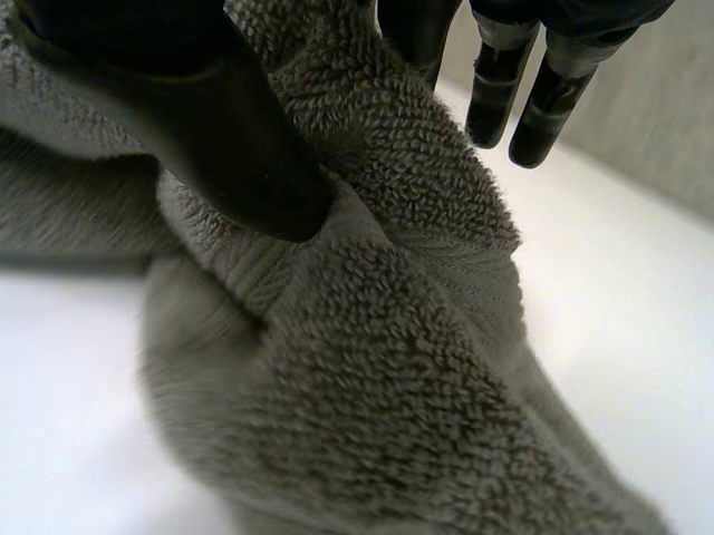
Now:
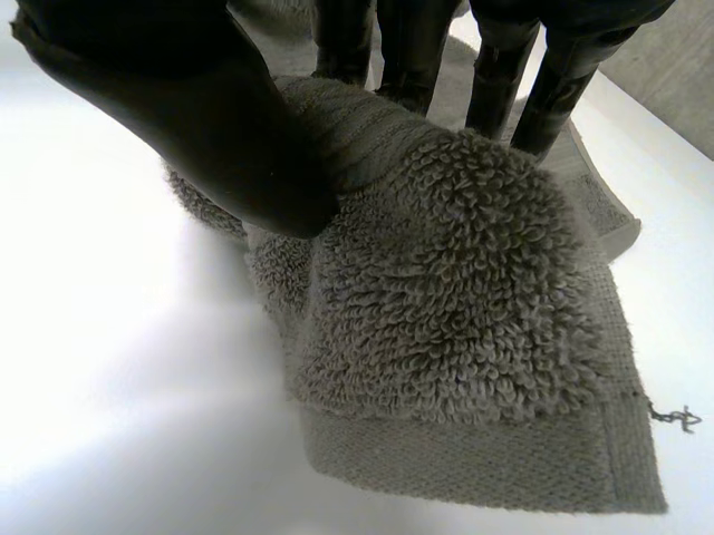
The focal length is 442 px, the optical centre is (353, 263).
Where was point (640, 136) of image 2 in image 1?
[554, 171]
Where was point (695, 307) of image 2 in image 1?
[660, 353]
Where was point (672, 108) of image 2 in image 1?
[575, 140]
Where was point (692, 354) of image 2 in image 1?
[675, 417]
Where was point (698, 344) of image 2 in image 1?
[678, 402]
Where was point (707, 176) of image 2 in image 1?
[627, 201]
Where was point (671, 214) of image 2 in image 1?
[605, 249]
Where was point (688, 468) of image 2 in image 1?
out of view
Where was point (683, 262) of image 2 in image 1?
[632, 302]
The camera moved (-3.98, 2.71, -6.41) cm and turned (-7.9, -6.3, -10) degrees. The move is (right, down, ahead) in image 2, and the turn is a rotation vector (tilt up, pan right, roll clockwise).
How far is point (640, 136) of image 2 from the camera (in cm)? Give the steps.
In image 1: (554, 171)
Lens distortion: small
Without the rotation = (554, 171) rotated by (7.9, 6.3, 10) degrees = (645, 143)
Disparity in y = 143 - 136 = 7 px, too small to triangulate
Depth by eye ≈ 54.6 cm
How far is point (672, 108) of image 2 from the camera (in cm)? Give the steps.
In image 1: (575, 140)
Lens distortion: small
Without the rotation = (575, 140) rotated by (7.9, 6.3, 10) degrees = (678, 111)
Disparity in x = 678 - 672 = 6 px, too small to triangulate
Depth by eye ≈ 60.0 cm
